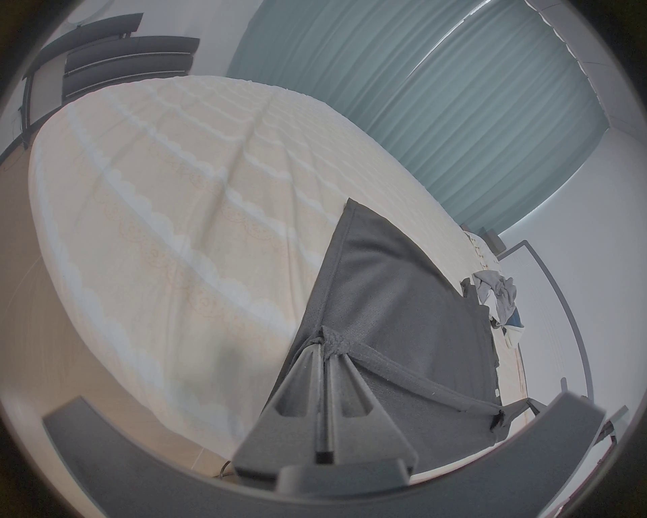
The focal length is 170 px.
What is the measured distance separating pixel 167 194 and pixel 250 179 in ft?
0.30

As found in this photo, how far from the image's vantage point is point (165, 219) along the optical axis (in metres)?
0.10

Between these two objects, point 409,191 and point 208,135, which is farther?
point 409,191

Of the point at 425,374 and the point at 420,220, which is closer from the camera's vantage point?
the point at 425,374

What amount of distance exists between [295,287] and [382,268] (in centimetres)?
12.2

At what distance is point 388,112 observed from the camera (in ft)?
3.62

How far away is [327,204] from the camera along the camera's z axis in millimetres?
238

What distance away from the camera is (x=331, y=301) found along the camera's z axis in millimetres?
148

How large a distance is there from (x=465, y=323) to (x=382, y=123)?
1.55 m

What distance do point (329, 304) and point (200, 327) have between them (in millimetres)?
98

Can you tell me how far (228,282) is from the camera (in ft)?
0.38

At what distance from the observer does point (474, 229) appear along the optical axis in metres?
1.39

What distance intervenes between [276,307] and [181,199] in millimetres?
121

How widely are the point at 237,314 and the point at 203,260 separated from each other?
0.04 metres

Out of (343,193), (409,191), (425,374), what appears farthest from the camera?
(409,191)

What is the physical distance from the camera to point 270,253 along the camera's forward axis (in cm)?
14.7

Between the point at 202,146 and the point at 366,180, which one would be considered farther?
the point at 366,180

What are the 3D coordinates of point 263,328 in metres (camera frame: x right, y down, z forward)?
(-0.040, 0.047, 0.112)

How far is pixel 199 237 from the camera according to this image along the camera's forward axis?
0.372 ft

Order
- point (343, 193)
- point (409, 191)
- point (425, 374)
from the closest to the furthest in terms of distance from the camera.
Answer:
1. point (425, 374)
2. point (343, 193)
3. point (409, 191)

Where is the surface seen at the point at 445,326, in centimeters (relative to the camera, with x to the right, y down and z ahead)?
(19.6, 10.7, 23.3)

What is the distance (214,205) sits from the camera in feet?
0.43

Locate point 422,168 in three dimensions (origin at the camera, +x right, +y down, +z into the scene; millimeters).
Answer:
(868, -787, 1281)
